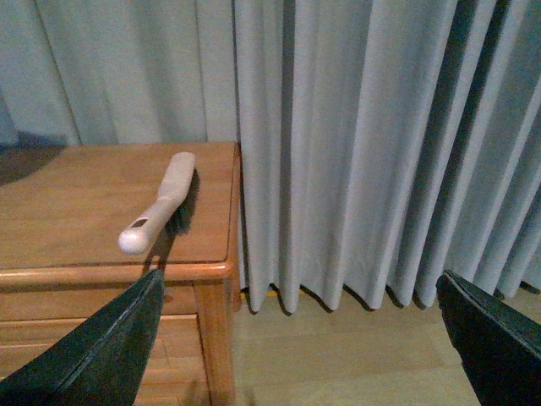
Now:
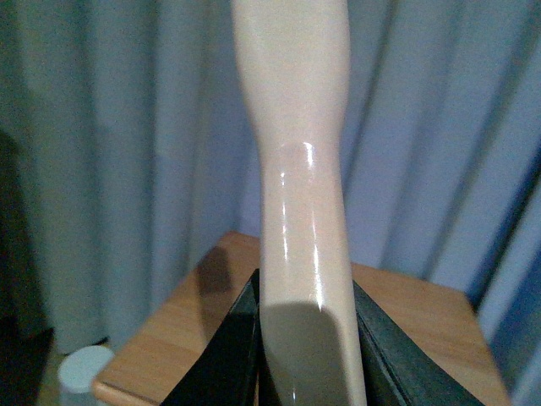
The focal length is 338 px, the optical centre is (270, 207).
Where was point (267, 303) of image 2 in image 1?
moved
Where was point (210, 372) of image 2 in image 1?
on the gripper
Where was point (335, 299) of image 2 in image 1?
moved
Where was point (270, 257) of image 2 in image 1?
moved
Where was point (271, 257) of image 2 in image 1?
moved
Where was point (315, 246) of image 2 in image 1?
moved
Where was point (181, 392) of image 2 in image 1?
on the gripper
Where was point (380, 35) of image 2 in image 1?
out of view
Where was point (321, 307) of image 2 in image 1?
moved
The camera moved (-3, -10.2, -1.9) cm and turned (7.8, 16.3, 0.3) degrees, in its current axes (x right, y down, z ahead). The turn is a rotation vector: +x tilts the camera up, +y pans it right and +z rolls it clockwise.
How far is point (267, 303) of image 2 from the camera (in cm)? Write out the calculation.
Same point in image 1: it moved, so can't triangulate
Depth by eye: about 7.8 cm
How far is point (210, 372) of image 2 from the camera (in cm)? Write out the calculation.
Same point in image 1: it moves with the camera, so can't triangulate
Depth by eye: about 6.3 cm
